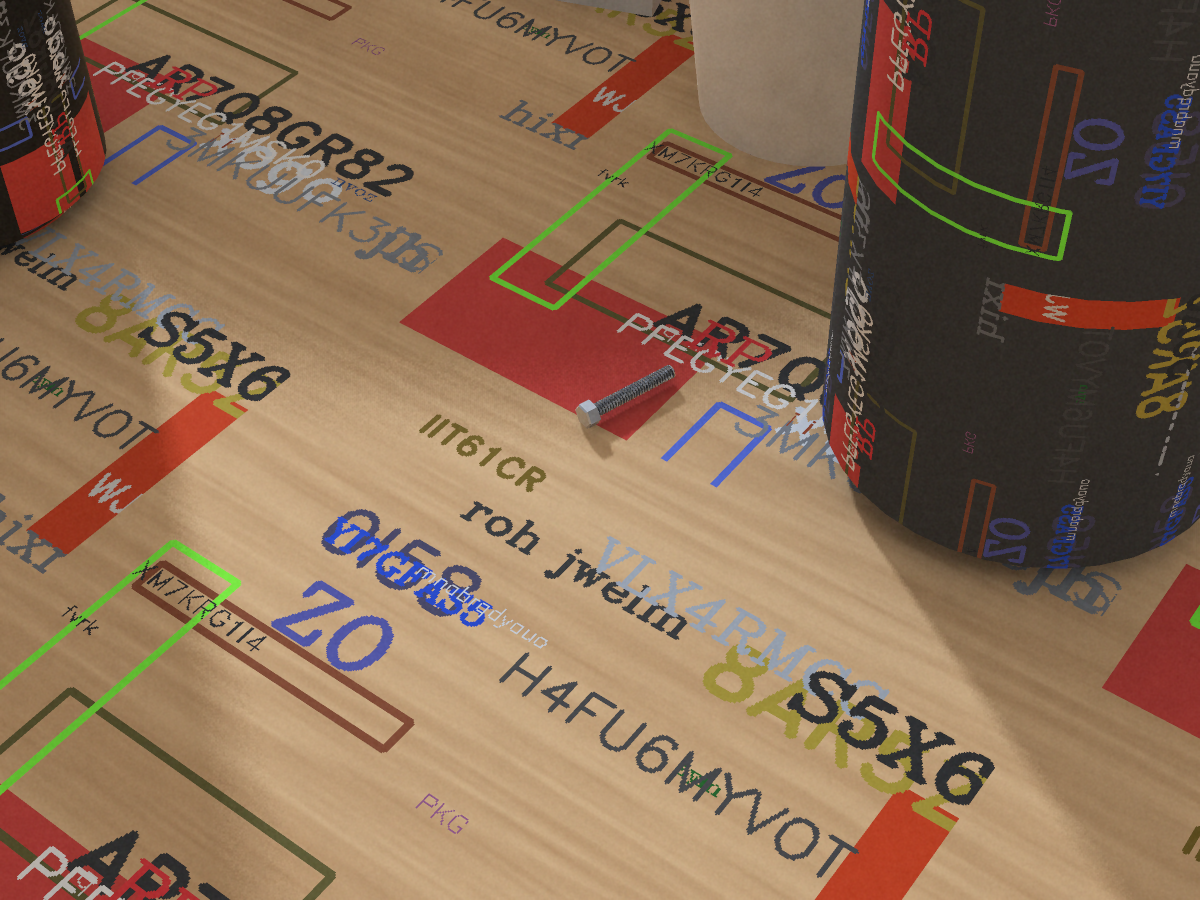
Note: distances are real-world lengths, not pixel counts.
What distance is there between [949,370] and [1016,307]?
2.0cm

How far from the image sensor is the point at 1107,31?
24.4 cm

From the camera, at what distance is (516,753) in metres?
0.302

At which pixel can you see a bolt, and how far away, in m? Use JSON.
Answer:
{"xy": [622, 396], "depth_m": 0.358}

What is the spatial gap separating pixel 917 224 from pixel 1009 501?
5.6cm

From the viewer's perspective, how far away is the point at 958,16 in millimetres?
257

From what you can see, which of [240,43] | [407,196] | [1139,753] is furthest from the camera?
[240,43]

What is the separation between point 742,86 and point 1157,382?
14.7 cm

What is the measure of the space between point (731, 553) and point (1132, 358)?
0.084 meters

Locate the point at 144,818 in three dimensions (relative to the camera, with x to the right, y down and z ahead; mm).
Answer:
(-75, 60, 294)

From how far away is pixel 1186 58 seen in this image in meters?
0.245

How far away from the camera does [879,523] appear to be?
33.8 cm

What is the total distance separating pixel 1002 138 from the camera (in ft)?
0.864

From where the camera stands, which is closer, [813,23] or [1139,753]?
[1139,753]

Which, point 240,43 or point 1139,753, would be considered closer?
point 1139,753

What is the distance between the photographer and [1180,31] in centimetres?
24.3

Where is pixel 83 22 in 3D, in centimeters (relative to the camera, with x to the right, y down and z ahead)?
(-13.3, -11.0, 46.2)

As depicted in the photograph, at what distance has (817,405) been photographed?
360mm
